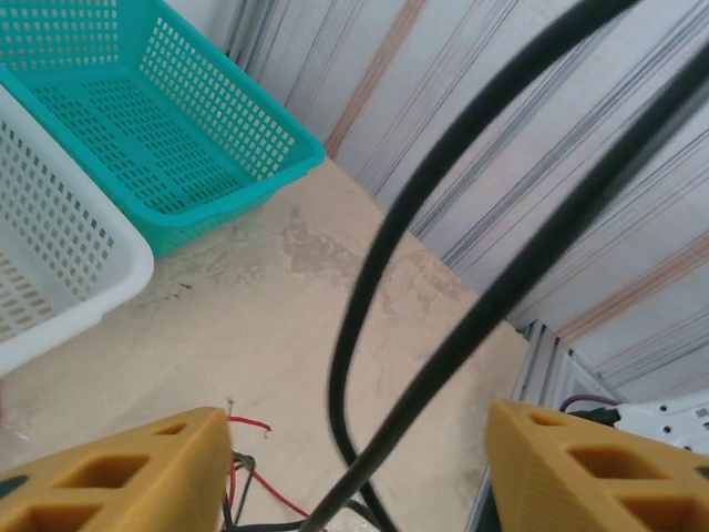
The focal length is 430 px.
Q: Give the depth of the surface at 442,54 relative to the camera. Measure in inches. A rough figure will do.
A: 25 inches
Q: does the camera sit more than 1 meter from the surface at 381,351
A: No
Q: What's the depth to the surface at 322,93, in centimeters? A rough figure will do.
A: 76 centimeters
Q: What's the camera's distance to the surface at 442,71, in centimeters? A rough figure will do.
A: 65 centimeters
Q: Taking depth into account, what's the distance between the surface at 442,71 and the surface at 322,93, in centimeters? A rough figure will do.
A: 22 centimeters
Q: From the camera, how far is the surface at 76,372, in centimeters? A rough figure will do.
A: 35 centimeters
